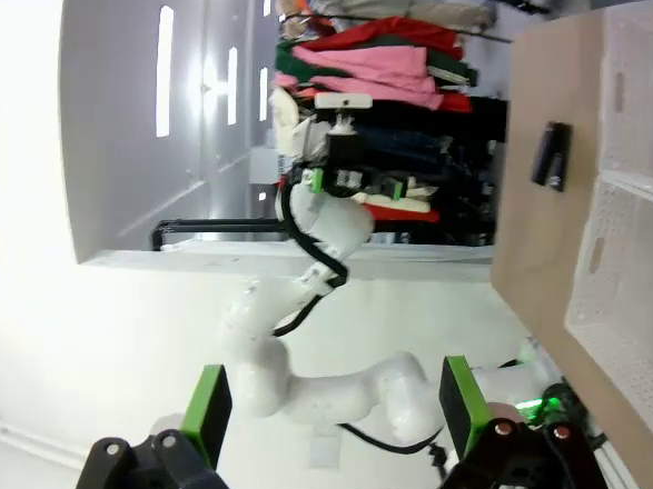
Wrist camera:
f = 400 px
The small black stapler at column 553, row 153 is how far from the camera? In m, please. Answer in JSON.

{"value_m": 0.58}

Compare the depth of the surface at column 41, row 396 and the surface at column 604, row 335. Which is farther? Answer in JSON.

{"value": "surface at column 41, row 396"}

Give the depth of the surface at column 73, row 237 relative to the camera. In m, please. Answer in JSON.

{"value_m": 1.86}

From this vantage point, how far off is the surface at column 181, row 15? In m, please. Answer in JSON.

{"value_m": 3.20}

In this picture, how far from the camera is the surface at column 417, row 31? In m, please. Answer in JSON.

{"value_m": 1.59}

please estimate depth for the surface at column 582, row 303
In m, please. Answer in JSON.

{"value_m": 0.46}

Report the depth value at the surface at column 237, row 463. In m, please. Answer in JSON.

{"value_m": 2.13}

